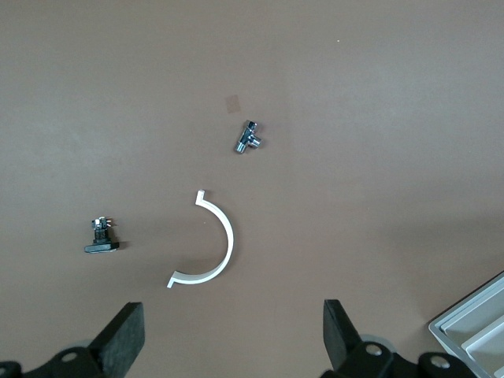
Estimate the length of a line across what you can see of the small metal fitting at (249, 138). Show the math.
Physical size ≈ 3.6 cm
Edge pixels: (241, 135), (260, 143)
Size in pixels = √((260 − 241)² + (143 − 135)²) = 21 px
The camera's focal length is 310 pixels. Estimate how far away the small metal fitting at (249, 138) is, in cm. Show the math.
Depth = focal length × physical size / size in pixels = 310 × 3.6 / 21 = 53.1 cm
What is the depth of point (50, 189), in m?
0.573
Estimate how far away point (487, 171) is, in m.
0.552
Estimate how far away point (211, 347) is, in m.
0.606
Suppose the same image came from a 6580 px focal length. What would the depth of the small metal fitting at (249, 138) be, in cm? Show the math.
Depth = focal length × physical size / size in pixels = 6580 × 3.6 / 21 = 1128.0 cm
